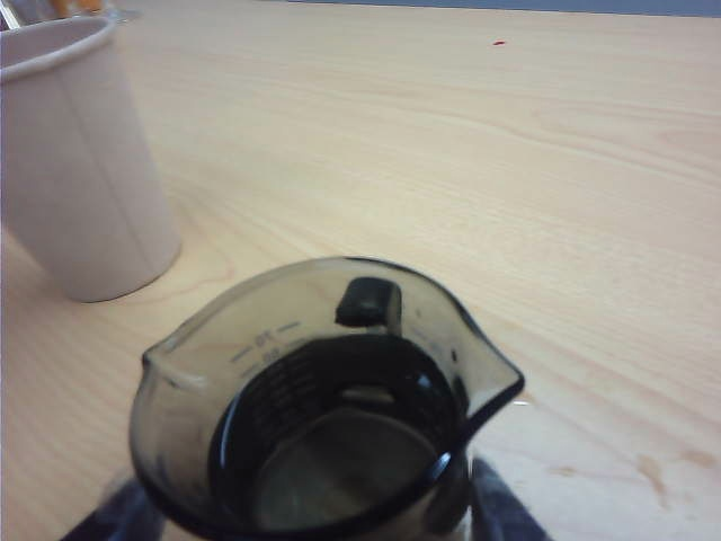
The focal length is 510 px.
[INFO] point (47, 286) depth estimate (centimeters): 23
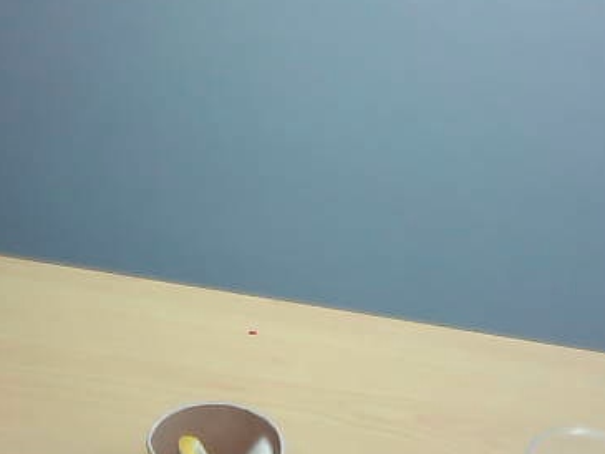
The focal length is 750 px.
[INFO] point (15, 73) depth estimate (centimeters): 77
